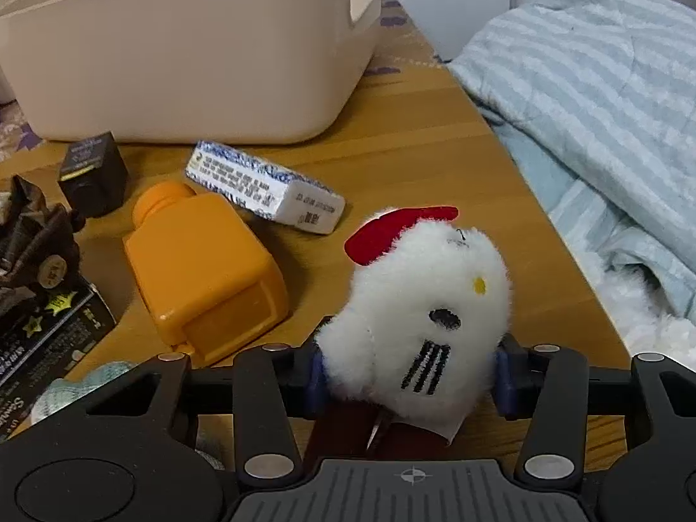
In this photo, the way the blue-and-white tissue pack must go, left or right, to reach the fluffy white cat plush is right.
The position of the fluffy white cat plush at x=428, y=306, relative to the small black box at x=93, y=173 in the camera's left/right, up/down and forward/back directions, is 7.1 inches right, 1.8 inches down and 4.2 inches back.
For the orange bottle to get to the fluffy white cat plush, it must be dragged across the image to the right.
Which way the beige plastic container at x=192, y=39 moves to reach the fluffy white cat plush, left or right in the image: right.
With the beige plastic container at x=192, y=39 as reference, camera depth of the fluffy white cat plush: closer.
